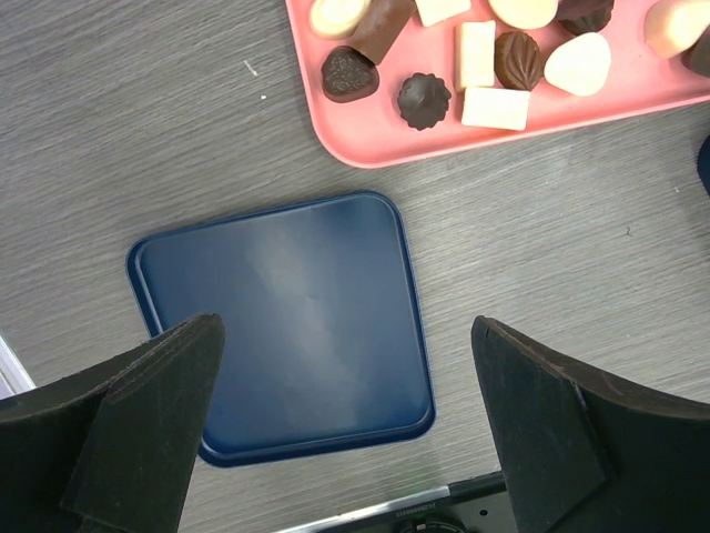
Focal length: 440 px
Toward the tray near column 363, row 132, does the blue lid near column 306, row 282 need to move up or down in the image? up
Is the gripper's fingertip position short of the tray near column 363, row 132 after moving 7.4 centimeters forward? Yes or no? yes
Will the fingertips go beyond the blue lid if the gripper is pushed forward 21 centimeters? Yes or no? yes
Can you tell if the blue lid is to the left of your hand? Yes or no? yes
